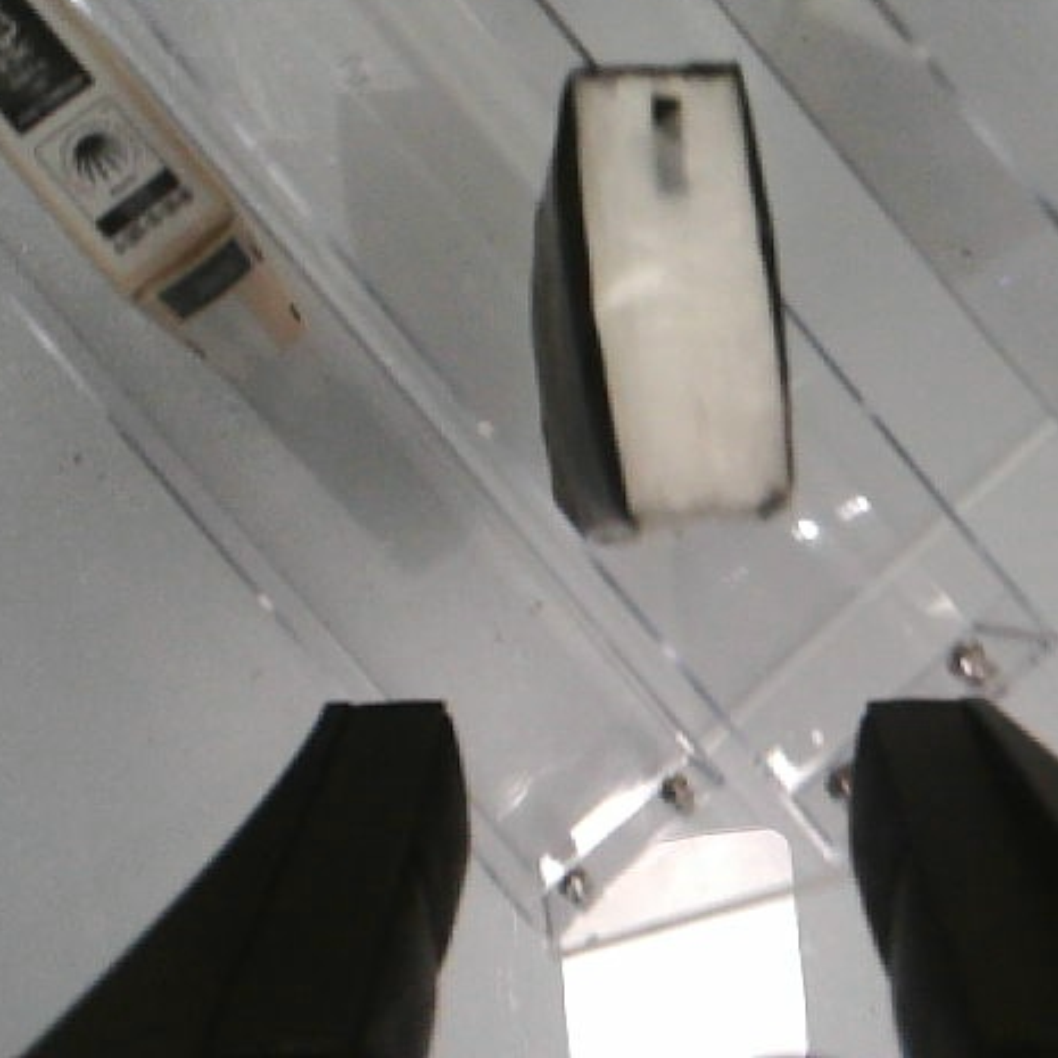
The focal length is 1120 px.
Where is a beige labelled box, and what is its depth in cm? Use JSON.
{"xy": [105, 158], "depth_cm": 19.3}
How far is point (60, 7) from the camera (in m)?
0.19
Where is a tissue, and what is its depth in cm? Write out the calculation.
Location: (674, 296)
Endpoints: (634, 65), (678, 524)
Apparent span = √((678 − 634)² + (524 − 65)²) = 461 px
True span ≈ 5.9 cm
Distance from the camera = focal length × true span ÷ apparent span = 1120 × 5.9 ÷ 461 = 14.3 cm
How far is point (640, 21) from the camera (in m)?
0.30
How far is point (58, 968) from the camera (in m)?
0.26
